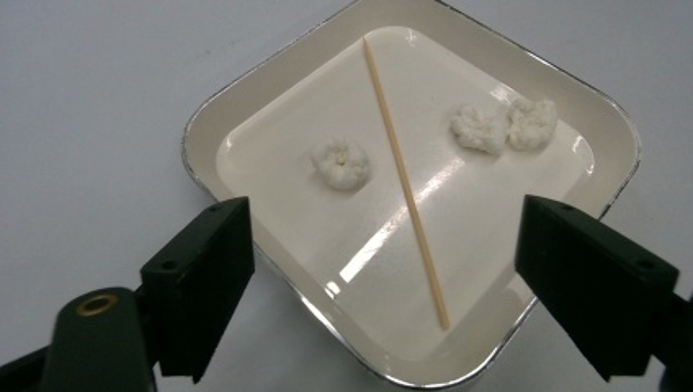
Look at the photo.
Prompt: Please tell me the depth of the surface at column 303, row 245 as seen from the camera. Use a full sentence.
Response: From the lens, the surface at column 303, row 245 is about 14.4 cm away.

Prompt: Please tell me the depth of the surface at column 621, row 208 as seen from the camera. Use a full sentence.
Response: From the lens, the surface at column 621, row 208 is about 15.0 cm away.

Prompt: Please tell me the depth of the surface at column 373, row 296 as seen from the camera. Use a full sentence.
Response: From the lens, the surface at column 373, row 296 is about 13.4 cm away.

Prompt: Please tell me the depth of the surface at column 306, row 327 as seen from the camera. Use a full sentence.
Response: From the lens, the surface at column 306, row 327 is about 13.2 cm away.

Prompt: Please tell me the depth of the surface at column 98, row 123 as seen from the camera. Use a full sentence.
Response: From the lens, the surface at column 98, row 123 is about 17.7 cm away.

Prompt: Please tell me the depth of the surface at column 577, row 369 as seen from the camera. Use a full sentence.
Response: From the lens, the surface at column 577, row 369 is about 12.3 cm away.

